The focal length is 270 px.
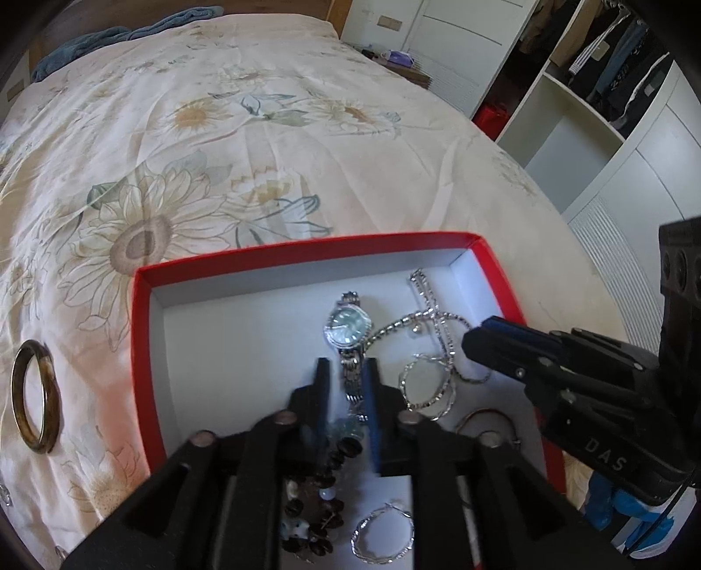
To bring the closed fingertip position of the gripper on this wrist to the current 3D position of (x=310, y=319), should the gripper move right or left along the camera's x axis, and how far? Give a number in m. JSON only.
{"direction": "left", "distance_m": 0.019}

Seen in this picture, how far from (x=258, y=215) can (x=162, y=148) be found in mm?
146

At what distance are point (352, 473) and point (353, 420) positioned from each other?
28mm

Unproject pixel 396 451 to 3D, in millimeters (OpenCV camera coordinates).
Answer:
(14, 45, 67)

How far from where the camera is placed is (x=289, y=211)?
0.565 ft

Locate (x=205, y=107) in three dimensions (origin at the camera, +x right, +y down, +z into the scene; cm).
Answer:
(-17.0, -22.6, 23.2)

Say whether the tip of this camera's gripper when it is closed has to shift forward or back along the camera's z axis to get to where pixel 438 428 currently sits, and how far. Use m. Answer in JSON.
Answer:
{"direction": "back", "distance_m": 0.058}

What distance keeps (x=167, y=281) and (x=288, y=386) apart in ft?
0.25

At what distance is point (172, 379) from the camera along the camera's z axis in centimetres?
10.6

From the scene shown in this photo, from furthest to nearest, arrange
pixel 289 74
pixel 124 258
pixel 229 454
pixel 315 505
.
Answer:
pixel 289 74 > pixel 124 258 > pixel 315 505 > pixel 229 454

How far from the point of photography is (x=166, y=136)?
0.632 feet

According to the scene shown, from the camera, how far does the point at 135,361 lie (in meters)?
0.08

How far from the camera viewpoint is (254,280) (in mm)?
127

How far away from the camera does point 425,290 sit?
6.84 inches

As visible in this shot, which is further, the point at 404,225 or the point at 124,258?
the point at 404,225

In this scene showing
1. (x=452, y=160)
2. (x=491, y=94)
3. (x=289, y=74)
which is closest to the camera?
(x=452, y=160)

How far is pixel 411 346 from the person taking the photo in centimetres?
15.4

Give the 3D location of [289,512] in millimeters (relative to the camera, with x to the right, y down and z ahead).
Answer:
(-26, 99, 92)

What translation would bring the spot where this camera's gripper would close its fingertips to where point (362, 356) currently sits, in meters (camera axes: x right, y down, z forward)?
(0.008, -0.003, 0.007)

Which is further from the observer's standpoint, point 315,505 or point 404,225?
point 404,225

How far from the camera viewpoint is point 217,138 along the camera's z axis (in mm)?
202

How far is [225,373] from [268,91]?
0.36m

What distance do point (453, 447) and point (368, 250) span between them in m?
0.10

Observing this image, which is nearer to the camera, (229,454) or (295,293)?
(229,454)

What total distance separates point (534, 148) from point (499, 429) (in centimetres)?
174.8

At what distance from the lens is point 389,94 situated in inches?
15.24

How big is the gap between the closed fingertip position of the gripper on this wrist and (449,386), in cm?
6.9
